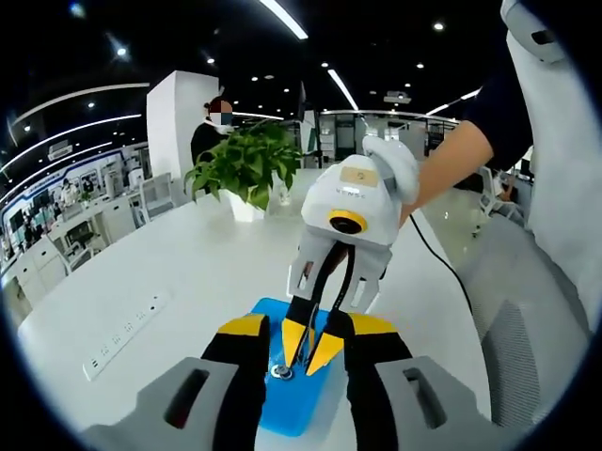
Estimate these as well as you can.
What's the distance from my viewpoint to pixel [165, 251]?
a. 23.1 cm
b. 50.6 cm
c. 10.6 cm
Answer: b.
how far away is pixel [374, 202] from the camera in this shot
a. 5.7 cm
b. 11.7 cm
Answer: b.
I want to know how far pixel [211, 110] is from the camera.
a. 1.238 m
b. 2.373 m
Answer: a.
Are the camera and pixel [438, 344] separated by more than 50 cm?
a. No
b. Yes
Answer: a.
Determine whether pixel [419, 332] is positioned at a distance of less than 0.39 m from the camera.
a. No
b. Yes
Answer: b.
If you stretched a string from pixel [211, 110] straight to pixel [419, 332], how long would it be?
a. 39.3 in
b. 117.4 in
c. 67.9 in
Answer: c.
